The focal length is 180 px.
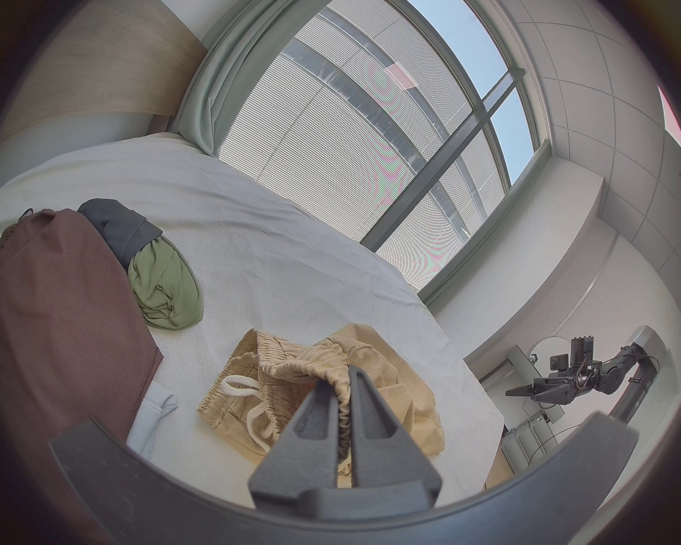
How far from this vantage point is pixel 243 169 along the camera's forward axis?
3.082 ft

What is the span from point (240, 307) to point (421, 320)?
918 mm

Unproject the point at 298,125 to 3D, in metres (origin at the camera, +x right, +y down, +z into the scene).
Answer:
(-0.243, -0.860, 0.882)

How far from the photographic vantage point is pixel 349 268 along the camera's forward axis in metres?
0.799

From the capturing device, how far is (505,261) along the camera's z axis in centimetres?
153.8

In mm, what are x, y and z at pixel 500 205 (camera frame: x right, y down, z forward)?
(1748, -731, 1532)

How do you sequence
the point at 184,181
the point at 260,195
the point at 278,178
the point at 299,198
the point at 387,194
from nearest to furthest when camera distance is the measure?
1. the point at 184,181
2. the point at 260,195
3. the point at 278,178
4. the point at 299,198
5. the point at 387,194

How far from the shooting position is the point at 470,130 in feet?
3.491

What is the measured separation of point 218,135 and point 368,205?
111.7cm

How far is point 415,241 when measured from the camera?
5.310 feet

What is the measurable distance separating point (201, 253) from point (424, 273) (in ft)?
6.610

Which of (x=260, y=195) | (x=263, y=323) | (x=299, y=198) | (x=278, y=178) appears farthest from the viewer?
(x=299, y=198)

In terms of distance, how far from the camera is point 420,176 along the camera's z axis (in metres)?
1.319

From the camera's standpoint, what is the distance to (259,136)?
84.5cm

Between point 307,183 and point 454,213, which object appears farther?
point 454,213

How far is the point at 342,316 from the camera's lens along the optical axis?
1.560ft

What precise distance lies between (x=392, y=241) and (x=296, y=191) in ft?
2.897

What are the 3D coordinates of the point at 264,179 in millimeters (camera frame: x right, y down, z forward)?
(-466, -580, 1009)

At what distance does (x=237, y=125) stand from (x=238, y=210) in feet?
2.307

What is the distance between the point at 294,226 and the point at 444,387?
834mm

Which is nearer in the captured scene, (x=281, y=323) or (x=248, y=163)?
(x=281, y=323)

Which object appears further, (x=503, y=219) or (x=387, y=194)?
(x=503, y=219)

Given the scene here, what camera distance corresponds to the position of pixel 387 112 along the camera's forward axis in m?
0.975
